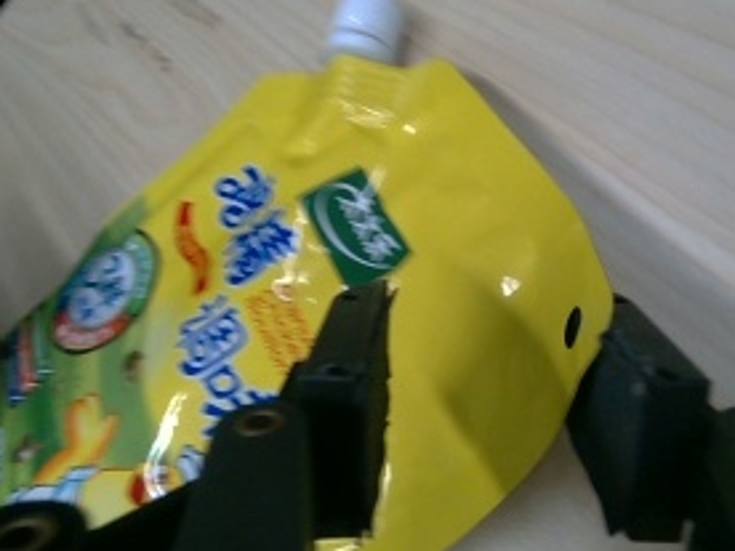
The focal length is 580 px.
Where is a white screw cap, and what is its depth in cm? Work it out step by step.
Location: (368, 25)
Endpoints: (333, 21), (402, 27)
Size in pixels = sqrt((402 - 333)^2 + (27 - 21)^2) = 69 px
True size ≈ 2.0 cm
Distance = focal length * true size / size in pixels = 580 * 2.0 / 69 = 16.8 cm
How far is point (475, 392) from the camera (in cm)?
11.8
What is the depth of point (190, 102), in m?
0.217
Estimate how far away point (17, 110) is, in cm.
27.6
